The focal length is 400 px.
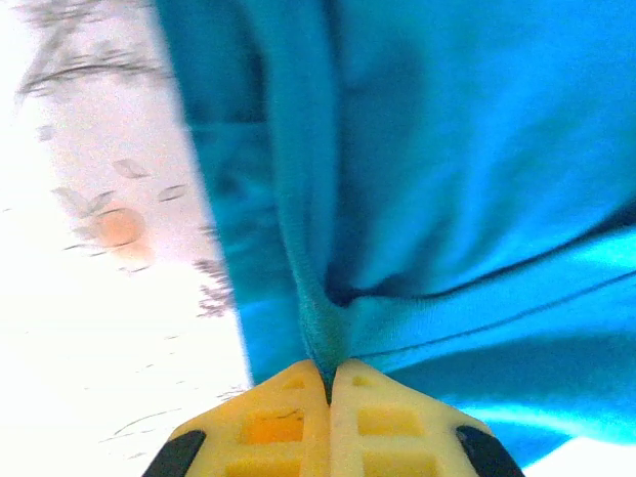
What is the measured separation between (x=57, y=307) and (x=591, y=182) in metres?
0.17

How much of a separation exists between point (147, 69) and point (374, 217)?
0.07 metres

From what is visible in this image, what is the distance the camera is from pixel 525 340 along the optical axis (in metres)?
0.14

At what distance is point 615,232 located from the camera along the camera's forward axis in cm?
12.2

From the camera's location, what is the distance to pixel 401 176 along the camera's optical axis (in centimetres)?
10.9

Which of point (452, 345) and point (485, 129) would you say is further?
point (452, 345)

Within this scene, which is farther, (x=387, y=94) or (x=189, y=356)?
(x=189, y=356)

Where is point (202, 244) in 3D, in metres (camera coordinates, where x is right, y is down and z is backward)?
(-0.034, 0.002, -0.118)

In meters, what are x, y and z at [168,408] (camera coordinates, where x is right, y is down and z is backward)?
(-0.054, 0.061, -0.143)

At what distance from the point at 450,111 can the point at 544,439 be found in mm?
134

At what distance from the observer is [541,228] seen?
0.12 metres

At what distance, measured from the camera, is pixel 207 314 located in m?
0.13

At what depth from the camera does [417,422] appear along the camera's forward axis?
0.07m

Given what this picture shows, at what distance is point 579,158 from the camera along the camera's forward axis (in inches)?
4.48

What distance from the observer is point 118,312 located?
12.6cm

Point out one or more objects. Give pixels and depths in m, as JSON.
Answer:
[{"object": "blue cloth", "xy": [453, 145], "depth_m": 0.108}]

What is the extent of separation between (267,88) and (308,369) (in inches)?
2.63

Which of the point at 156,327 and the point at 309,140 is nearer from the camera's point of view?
the point at 309,140
